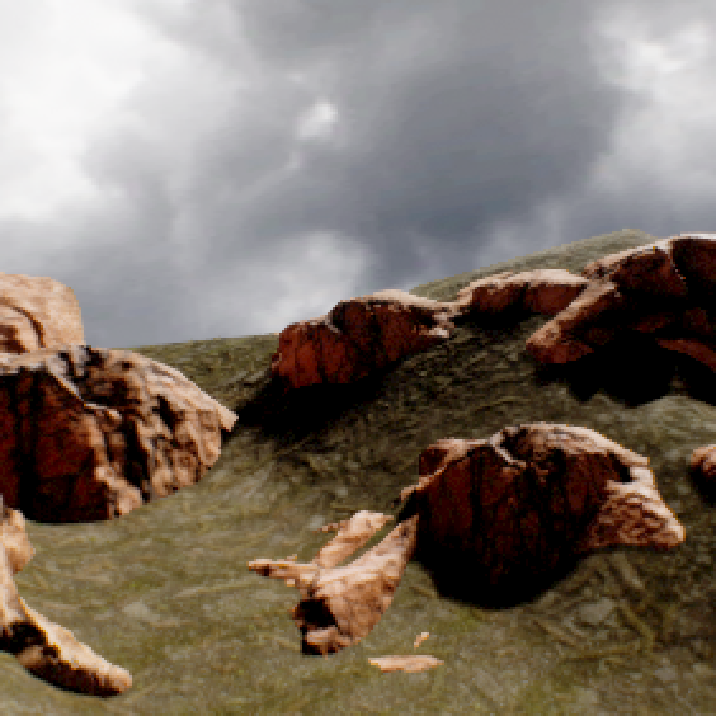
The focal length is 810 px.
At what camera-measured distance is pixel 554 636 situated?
18.3m

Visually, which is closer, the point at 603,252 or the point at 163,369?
the point at 163,369

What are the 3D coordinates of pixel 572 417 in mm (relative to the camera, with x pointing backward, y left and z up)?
(-25117, -6730, -1800)

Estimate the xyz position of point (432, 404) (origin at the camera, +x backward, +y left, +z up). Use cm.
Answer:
(-2949, -280, -163)

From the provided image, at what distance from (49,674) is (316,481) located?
11.9 metres

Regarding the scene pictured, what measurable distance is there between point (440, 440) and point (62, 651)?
39.6 feet

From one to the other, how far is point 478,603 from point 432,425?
9.12 m

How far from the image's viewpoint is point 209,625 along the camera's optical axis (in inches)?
794

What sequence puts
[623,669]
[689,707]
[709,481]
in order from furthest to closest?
[709,481] > [623,669] > [689,707]

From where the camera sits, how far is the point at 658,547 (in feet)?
64.6

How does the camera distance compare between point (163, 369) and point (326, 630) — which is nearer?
point (326, 630)

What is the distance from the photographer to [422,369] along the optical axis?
31821 millimetres

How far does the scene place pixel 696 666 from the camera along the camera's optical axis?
54.8 ft

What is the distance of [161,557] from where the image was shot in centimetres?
2389

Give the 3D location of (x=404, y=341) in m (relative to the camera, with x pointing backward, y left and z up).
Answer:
(-33.73, -2.05, 0.76)

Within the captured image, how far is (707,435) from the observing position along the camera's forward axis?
2260cm

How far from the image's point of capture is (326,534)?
24584 millimetres

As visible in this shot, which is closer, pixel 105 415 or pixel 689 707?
pixel 689 707

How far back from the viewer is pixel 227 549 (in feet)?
80.3

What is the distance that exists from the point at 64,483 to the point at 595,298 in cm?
1899

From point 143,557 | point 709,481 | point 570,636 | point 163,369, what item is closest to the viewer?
point 570,636

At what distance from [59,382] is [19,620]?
1159cm

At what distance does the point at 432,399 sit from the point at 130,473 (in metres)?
10.8
